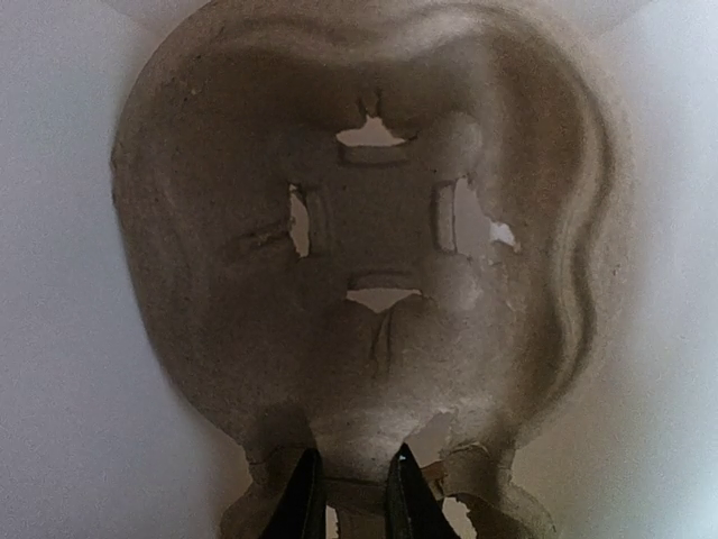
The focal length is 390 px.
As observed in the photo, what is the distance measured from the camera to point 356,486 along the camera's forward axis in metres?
0.085

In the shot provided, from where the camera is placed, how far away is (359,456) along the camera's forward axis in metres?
0.085

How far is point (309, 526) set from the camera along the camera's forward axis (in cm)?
6.7

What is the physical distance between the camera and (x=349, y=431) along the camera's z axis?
88 millimetres

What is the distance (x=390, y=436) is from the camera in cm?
8.6

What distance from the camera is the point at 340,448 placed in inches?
3.40

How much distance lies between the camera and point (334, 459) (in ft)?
0.281

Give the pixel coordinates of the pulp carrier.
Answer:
(370, 225)
